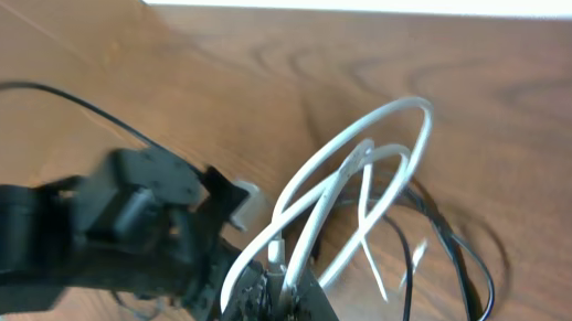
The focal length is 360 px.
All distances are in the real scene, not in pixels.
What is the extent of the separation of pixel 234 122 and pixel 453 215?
0.36 metres

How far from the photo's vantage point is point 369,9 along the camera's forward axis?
548 mm

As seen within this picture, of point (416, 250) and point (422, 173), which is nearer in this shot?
point (416, 250)

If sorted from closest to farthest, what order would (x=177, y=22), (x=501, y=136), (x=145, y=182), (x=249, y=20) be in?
(x=145, y=182), (x=501, y=136), (x=249, y=20), (x=177, y=22)

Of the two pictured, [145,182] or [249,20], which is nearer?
[145,182]

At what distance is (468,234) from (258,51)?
45.0 cm

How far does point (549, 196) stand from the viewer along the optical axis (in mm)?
345

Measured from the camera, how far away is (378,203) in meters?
0.41

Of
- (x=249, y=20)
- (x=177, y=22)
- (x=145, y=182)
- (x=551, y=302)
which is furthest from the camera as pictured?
(x=177, y=22)

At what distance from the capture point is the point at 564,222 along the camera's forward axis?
331 mm

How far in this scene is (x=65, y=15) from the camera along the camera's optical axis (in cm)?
84.1

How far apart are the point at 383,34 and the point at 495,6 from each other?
0.454 ft

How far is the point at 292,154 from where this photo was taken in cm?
51.4

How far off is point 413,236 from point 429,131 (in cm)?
12.3

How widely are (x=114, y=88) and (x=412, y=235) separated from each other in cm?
77.3

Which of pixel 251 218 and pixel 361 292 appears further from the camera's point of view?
pixel 361 292

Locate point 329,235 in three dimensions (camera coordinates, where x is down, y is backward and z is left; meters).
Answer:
(0.091, -0.437, -0.053)

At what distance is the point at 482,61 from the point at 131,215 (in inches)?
16.41

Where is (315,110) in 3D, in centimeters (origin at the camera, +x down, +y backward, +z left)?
(-7.2, -52.6, -4.2)

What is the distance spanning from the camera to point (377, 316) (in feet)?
1.23

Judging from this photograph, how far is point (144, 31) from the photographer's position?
899mm

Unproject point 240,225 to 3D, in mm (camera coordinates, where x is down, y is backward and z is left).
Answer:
(62, -340, 44)

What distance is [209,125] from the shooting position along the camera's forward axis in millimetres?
629
